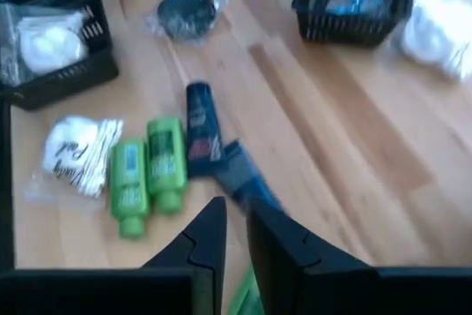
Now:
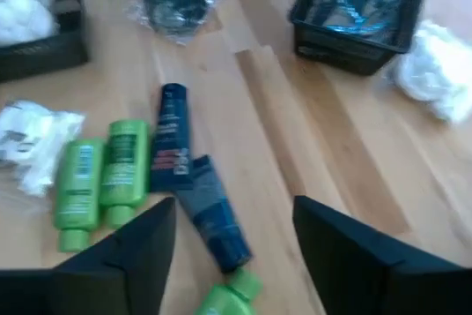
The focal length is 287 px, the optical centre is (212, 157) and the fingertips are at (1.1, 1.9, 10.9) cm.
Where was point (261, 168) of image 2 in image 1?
[287, 145]
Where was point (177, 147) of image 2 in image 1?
[208, 137]
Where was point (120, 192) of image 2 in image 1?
[165, 181]
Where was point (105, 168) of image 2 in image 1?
[148, 163]
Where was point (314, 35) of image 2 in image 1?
[317, 21]
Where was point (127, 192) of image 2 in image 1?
[171, 180]
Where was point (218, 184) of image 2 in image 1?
[250, 164]
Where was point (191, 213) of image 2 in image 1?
[230, 191]
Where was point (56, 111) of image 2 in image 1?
[99, 120]
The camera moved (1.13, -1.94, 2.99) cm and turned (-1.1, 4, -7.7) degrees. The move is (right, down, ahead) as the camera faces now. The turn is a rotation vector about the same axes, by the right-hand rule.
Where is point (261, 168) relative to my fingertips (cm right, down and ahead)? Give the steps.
Same point in image 1: (287, 145)
Lens distortion: small
With the camera's turn undone = (287, 145) rotated by (1.1, -4, 7.7) degrees = (267, 148)
Disparity in y = 148 − 168 = -20 px
Pixels from centre = 148 − 157 = -9 px
Depth = (focal length × move down − pixels from centre × move ahead) ÷ disparity = (287 × (-1.94) − (-9) × 2.99) ÷ (-20) = (-556.78 − (-26.91)) ÷ (-20) = -529.87 ÷ (-20) = 26.5 cm
Right of the camera = (x − centre x) × depth ÷ focal length = (261 − 212) × 26.5 ÷ 287 = 4.5 cm
Down from the camera = (y − centre y) × depth ÷ focal length = (168 − 157) × 26.5 ÷ 287 = 1.0 cm
From the fingertips = (right, down, depth) − fingertips = (4.5, 1.0, 26.5) − (1.1, 1.9, 10.9) = (3.4, -0.9, 15.6) cm
Between the fingers? no
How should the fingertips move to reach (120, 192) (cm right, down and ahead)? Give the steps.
Same point in image 1: (165, 181)
Lens distortion: small
With the camera's turn undone = (165, 181) rotated by (1.1, -4, 7.7) degrees = (142, 168)
Disparity in y = 168 − 192 = -24 px
Pixels from centre = 168 − 157 = 11 px
Depth = (focal length × move down − pixels from centre × move ahead) ÷ disparity = (287 × (-1.94) − 11 × 2.99) ÷ (-24) = (-556.78 − 32.89) ÷ (-24) = -589.67 ÷ (-24) = 24.6 cm
Right of the camera ≈ -8.0 cm
Down from the camera ≈ 3.1 cm
From the fingertips = (right, down, depth) − fingertips = (-8.0, 3.1, 24.6) − (1.1, 1.9, 10.9) = (-9.1, 1.2, 13.7) cm
Between the fingers? no
